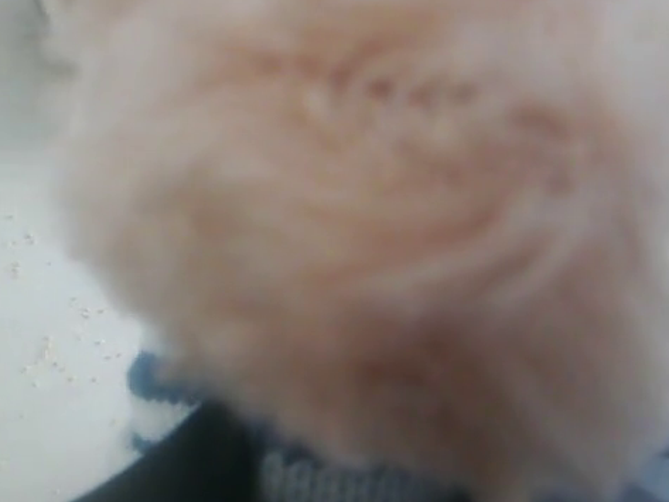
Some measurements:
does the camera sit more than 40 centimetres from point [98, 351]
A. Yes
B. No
B
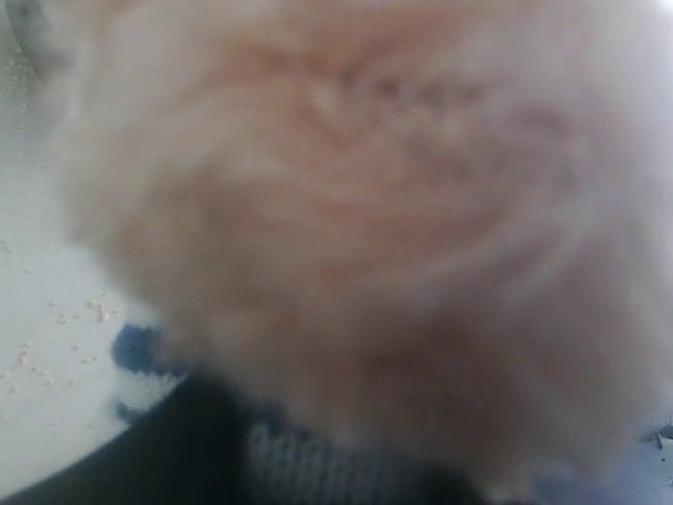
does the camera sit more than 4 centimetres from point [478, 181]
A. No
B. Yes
B
